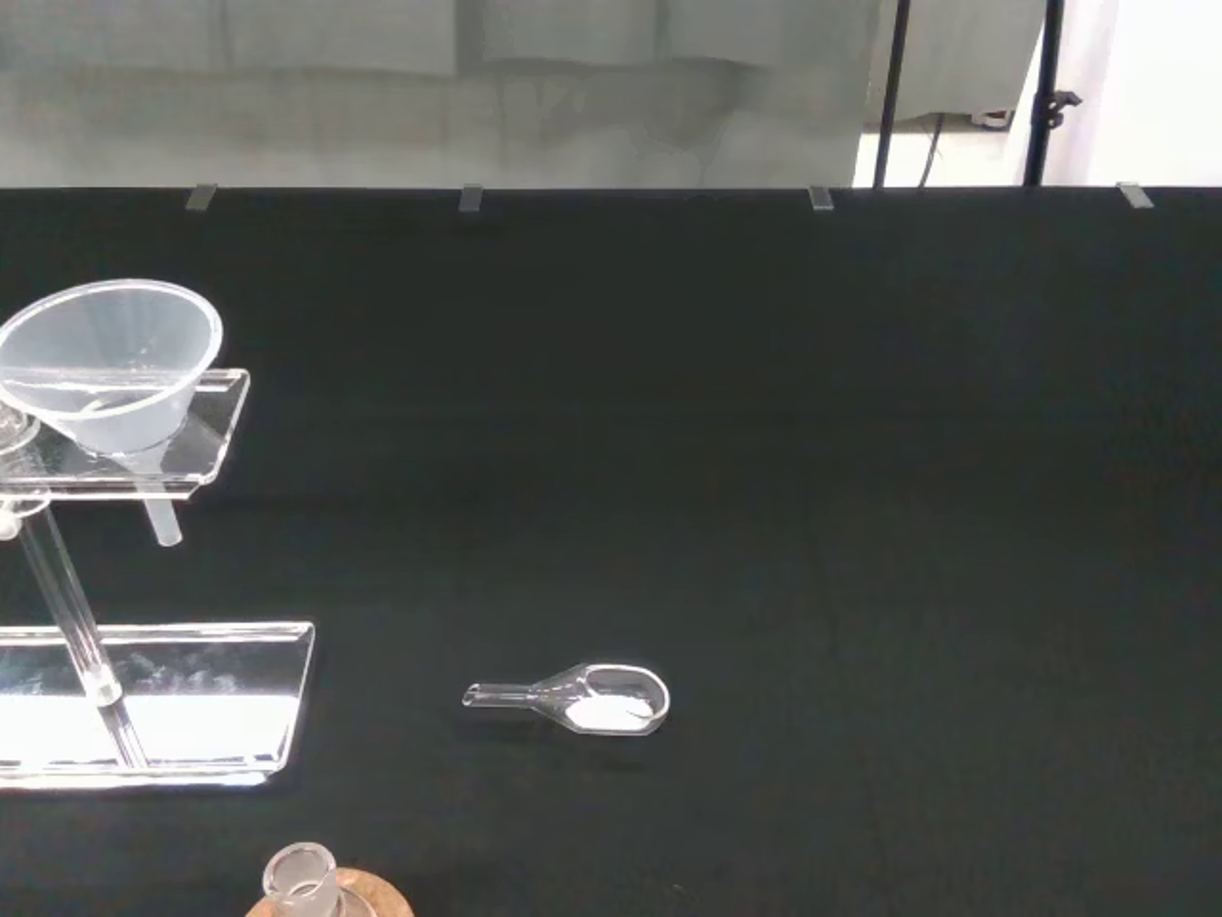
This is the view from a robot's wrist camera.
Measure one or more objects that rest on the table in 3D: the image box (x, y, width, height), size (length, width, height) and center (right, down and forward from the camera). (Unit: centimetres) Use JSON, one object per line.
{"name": "clear glass scoop", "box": [462, 663, 208, 73], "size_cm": [10.5, 2.8, 2.0], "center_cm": [-2.4, 12.6, 60.3]}

